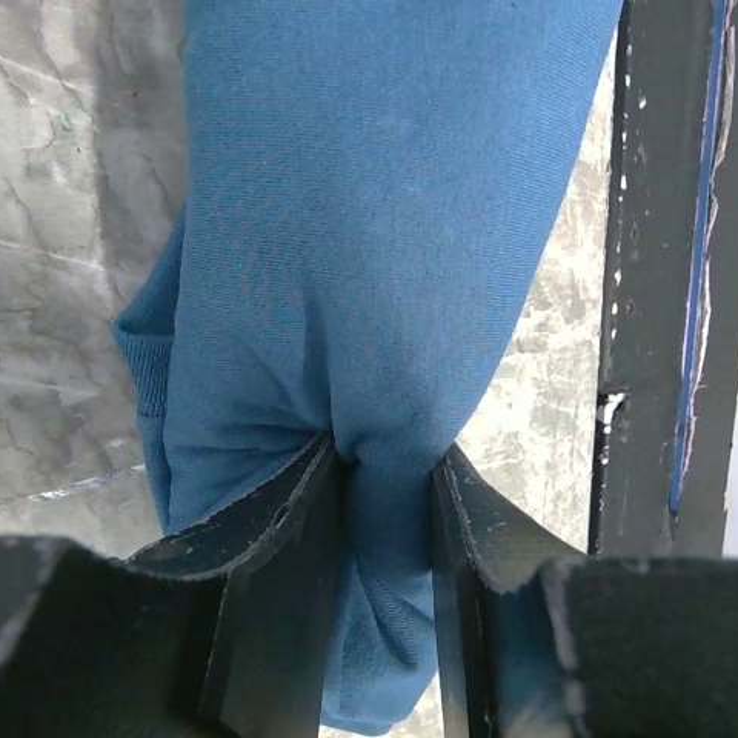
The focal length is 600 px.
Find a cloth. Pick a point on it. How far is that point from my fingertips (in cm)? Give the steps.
Where the fingertips would meet: pixel (387, 444), depth ≈ 14.9 cm
Cloth: pixel (385, 145), depth ≈ 11.3 cm
Ahead = object depth − fingertip depth = 11.3 − 14.9 = -3.6 cm
Right of the fingertips ≈ 0.1 cm
Down from the fingertips ≈ -6.1 cm
Distance = √(ahead² + right² + down²) = √((-3.6)² + 0.1² + (-6.1)²) = 7.1 cm
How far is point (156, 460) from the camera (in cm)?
14.6
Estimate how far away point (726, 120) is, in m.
0.275
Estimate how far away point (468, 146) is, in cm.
11.5
